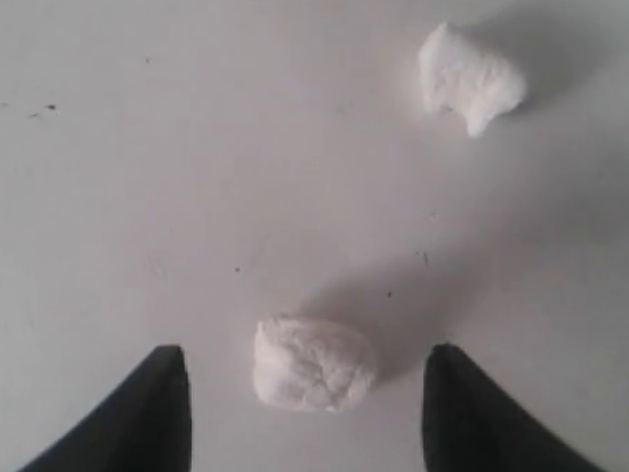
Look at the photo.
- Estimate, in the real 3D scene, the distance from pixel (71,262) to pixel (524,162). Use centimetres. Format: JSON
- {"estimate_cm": 12.1}
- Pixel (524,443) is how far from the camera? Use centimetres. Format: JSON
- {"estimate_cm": 8.5}
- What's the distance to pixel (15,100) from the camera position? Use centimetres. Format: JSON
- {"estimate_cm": 17.4}
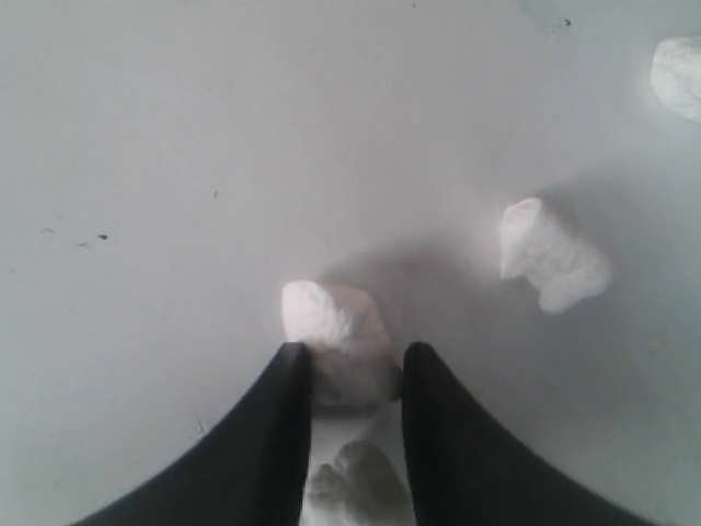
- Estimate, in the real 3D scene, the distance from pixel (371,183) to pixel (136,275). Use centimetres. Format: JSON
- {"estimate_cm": 6.2}
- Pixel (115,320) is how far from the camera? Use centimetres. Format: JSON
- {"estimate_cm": 12.7}
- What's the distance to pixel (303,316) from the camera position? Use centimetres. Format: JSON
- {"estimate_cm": 11.6}
